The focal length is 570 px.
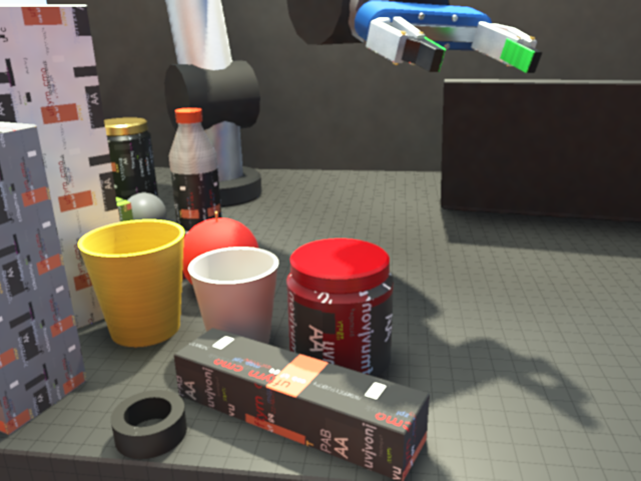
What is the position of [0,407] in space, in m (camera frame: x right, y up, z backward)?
(-0.219, -0.114, -0.387)

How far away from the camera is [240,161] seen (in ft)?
2.957

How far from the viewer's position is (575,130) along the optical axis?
700 mm

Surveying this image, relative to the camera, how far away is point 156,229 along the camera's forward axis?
0.535 meters

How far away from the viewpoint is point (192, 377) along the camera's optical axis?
0.417 m

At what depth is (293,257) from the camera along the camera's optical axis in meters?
0.439

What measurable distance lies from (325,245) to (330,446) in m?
0.159

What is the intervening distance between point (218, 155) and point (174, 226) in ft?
1.196

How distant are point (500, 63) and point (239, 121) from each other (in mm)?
456

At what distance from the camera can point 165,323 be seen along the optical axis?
50.3cm

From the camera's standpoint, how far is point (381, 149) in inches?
41.19

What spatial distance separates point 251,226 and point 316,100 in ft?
1.146

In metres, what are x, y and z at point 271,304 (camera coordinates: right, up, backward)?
(-0.041, -0.054, -0.483)

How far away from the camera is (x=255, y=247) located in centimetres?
58.3

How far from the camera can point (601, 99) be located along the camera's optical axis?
0.663 metres

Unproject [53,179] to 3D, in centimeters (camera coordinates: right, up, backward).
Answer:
(-22.7, 5.2, -48.2)
